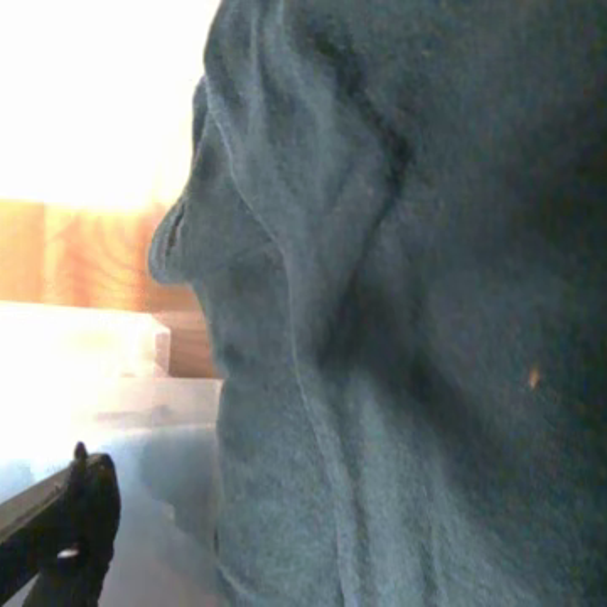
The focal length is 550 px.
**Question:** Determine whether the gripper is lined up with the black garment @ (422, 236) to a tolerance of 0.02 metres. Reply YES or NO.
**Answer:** NO.

